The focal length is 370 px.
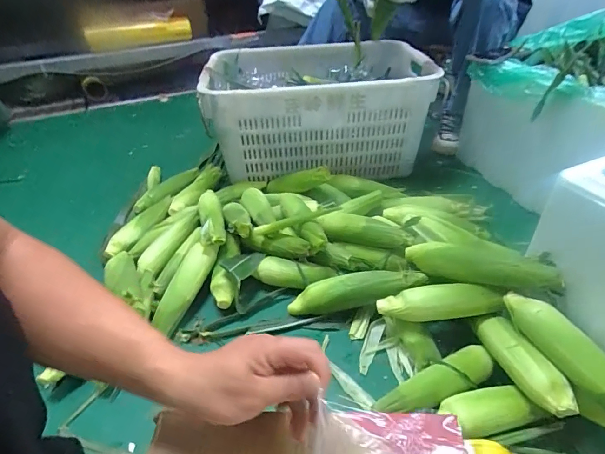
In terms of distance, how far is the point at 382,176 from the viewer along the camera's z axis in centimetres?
109.0

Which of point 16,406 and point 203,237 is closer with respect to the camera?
point 16,406

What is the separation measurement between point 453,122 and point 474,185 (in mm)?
304

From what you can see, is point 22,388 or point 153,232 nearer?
point 22,388

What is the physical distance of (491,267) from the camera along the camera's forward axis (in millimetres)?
584

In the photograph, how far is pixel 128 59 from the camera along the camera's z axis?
1659 millimetres

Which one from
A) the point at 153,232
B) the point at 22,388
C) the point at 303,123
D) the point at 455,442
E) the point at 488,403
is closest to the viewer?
the point at 22,388

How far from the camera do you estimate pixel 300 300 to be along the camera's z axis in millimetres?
714

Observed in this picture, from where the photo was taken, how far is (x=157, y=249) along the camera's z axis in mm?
828

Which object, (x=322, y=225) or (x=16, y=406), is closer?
(x=16, y=406)

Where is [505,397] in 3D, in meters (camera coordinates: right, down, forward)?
(0.284, 0.238, 0.522)

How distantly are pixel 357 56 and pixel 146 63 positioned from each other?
100.6 cm

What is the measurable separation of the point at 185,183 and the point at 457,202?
29.01 inches

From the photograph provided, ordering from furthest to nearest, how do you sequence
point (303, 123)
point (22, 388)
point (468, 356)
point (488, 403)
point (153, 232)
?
point (303, 123)
point (153, 232)
point (468, 356)
point (488, 403)
point (22, 388)

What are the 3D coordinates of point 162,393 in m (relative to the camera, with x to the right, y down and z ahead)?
(-0.121, 0.143, 0.320)

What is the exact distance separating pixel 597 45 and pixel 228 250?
3.680 ft

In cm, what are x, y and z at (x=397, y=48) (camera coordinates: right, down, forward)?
(28.9, -54.2, 113.1)

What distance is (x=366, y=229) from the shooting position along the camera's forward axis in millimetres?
743

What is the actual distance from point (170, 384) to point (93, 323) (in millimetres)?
89

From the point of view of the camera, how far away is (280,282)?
0.757 metres

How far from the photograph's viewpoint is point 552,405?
0.481 metres

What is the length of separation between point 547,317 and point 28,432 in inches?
23.71

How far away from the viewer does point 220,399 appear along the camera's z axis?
0.302 m
